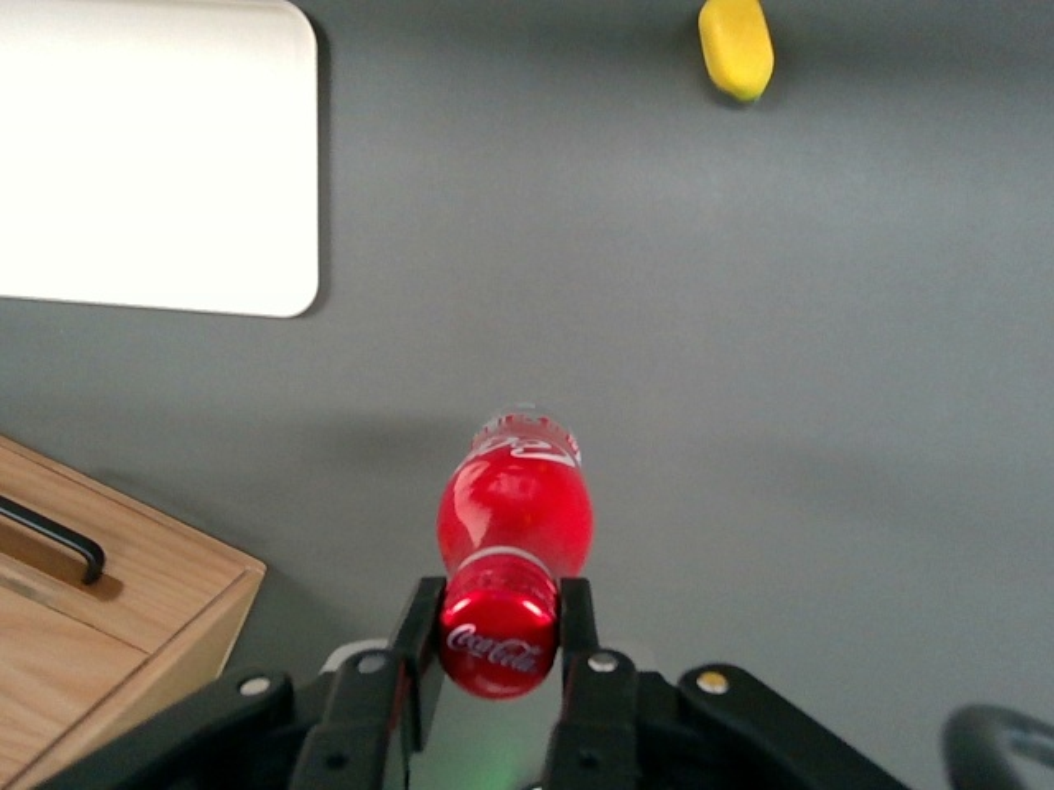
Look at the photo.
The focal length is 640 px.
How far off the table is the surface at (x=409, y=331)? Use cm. 0.0 centimetres
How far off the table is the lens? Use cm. 57.9 centimetres
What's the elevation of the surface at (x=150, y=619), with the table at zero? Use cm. 12.0 centimetres
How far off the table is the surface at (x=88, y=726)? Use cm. 21.8 centimetres
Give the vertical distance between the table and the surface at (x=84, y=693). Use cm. 20.0 centimetres
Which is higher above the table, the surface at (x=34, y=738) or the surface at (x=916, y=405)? the surface at (x=34, y=738)
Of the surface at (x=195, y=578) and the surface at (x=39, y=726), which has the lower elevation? the surface at (x=195, y=578)
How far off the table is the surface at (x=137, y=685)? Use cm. 18.0 centimetres
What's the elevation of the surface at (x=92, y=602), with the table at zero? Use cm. 12.7 centimetres
